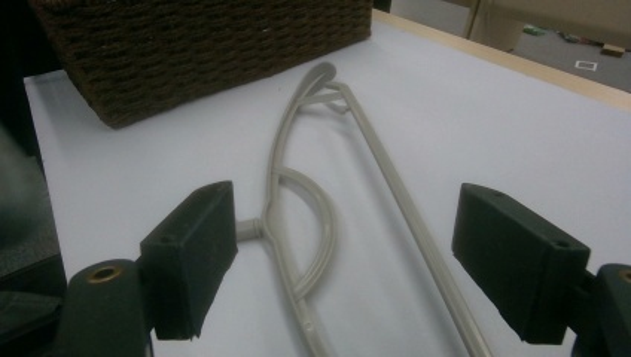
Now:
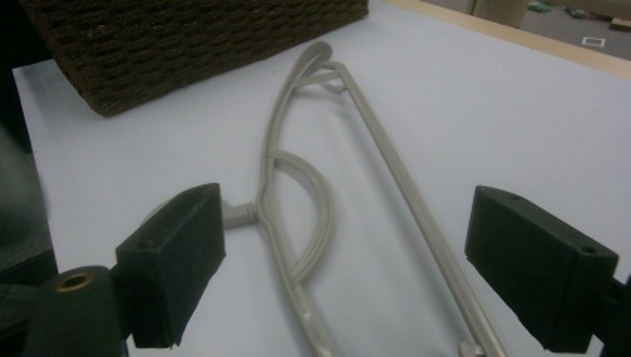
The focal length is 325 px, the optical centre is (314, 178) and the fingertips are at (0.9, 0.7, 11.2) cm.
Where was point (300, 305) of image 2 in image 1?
[304, 319]
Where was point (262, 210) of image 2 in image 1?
[267, 225]
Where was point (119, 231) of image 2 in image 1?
[128, 237]
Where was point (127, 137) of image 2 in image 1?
[135, 149]
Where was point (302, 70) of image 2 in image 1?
[307, 89]
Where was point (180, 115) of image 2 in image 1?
[188, 129]
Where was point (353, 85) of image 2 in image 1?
[356, 105]
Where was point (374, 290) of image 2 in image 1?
[374, 307]
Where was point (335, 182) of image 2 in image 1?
[338, 200]
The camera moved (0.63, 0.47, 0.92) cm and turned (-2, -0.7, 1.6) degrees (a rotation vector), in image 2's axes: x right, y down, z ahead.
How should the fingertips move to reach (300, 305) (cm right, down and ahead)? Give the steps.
Same point in image 1: (304, 319)
Lens distortion: small
Corrected for the turn = (304, 319) rotated by (2, 0.7, -1.6) degrees = (312, 306)
Parallax in x = 312 - 300 = 12 px
Pixels from centre = 312 - 314 = -2 px
Depth = (focal length × move right - pixels from centre × move ahead) / parallax = (325 × 0.63 - (-2) × 0.92) / 12 = (204.75 - (-1.84)) / 12 = 206.59 / 12 = 17.2 cm
Right of the camera = (x - centre x) × depth / focal length = (300 - 314) × 17.2 / 325 = -0.7 cm
Down from the camera = (y - centre y) × depth / focal length = (305 - 178) × 17.2 / 325 = 6.7 cm
Offset = (right, down, depth) - fingertips = (-0.7, 6.7, 17.2) - (0.9, 0.7, 11.2) = (-1.6, 6.0, 6.0) cm
Between the fingers? no
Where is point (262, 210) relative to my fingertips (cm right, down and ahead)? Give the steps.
Same point in image 1: (267, 225)
Lens distortion: small, but the parallax is too slight for a reliable depth
Estimated depth ≈ 22.2 cm
Right of the camera = (x - centre x) × depth / focal length = (262 - 314) × 22.2 / 325 = -3.6 cm
Down from the camera = (y - centre y) × depth / focal length = (210 - 178) × 22.2 / 325 = 2.2 cm
Offset = (right, down, depth) - fingertips = (-3.6, 2.2, 22.2) - (0.9, 0.7, 11.2) = (-4.5, 1.5, 11.0) cm
Between the fingers? no
